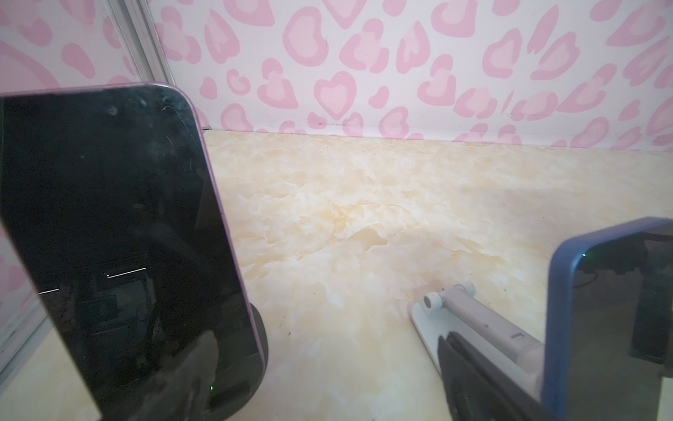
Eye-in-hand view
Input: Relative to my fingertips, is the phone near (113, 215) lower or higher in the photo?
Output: higher
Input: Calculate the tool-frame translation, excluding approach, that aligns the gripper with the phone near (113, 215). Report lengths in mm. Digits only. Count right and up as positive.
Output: [-82, 45]
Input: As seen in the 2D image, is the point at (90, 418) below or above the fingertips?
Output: below
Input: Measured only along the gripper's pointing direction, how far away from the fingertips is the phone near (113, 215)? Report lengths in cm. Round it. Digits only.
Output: 2
